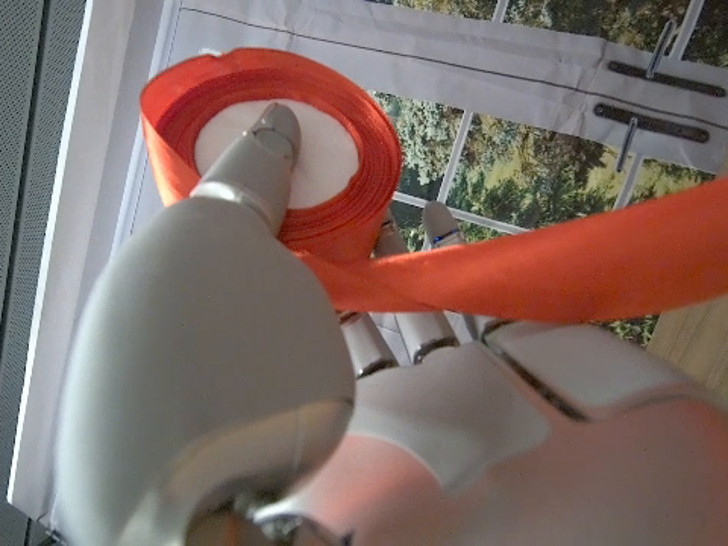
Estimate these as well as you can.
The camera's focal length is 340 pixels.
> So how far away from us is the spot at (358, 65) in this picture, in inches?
Estimated at 18.3 inches.
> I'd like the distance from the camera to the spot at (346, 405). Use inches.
2.2 inches or so.
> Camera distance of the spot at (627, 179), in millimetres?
The spot at (627, 179) sits about 431 millimetres away.
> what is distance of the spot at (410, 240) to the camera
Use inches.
I'd say 18.3 inches.
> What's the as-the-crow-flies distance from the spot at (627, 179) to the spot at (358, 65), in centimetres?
About 35.6 centimetres apart.
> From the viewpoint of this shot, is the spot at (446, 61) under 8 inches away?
no
